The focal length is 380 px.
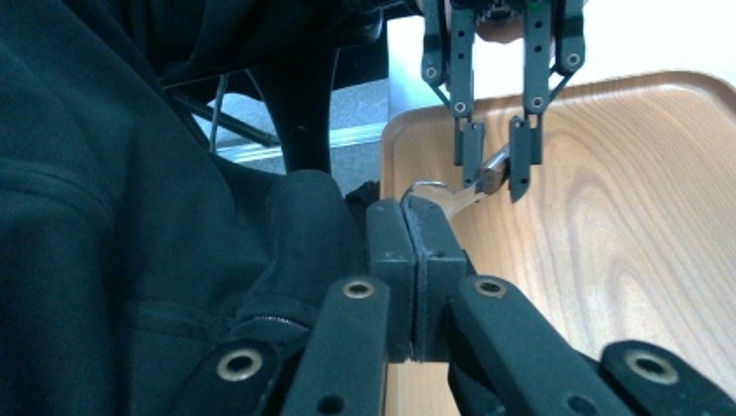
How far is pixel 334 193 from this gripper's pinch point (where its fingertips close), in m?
0.19

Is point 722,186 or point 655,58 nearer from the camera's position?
point 722,186

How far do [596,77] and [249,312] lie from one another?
0.35 meters

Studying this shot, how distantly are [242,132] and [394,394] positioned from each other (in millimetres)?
1506

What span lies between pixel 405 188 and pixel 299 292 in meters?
0.12

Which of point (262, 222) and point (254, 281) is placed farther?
point (262, 222)

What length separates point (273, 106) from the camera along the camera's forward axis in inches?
20.06

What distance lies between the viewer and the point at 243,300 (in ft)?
0.75

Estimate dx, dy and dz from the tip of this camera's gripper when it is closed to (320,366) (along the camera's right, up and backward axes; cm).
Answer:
(-1.6, -1.6, 5.8)

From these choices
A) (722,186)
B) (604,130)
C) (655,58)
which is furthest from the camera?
(655,58)

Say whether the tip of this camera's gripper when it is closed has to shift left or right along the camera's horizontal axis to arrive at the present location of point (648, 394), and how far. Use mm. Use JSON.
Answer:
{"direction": "right", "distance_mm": 29}

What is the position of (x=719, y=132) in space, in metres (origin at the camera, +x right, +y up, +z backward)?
(0.253, 0.054, -0.269)

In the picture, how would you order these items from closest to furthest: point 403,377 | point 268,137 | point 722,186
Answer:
1. point 403,377
2. point 722,186
3. point 268,137

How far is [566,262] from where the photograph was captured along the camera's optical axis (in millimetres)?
231

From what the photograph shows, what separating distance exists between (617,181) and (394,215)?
0.22m

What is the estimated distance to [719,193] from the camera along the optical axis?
0.24 meters

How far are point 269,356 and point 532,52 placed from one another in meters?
0.17

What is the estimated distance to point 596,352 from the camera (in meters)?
0.20

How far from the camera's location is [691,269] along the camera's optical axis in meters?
0.21

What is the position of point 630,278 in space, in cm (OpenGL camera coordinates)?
(15.2, -4.1, -21.6)

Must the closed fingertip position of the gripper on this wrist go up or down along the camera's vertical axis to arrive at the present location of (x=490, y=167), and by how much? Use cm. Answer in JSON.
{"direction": "up", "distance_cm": 2.7}

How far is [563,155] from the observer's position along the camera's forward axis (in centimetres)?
28.7

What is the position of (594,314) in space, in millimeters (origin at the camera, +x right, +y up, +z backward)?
(126, -59, -208)

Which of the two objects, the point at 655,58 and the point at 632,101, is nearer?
the point at 632,101

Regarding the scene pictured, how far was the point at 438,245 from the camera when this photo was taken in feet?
0.29

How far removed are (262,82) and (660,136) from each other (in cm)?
41.8

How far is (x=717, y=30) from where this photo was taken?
0.35 metres
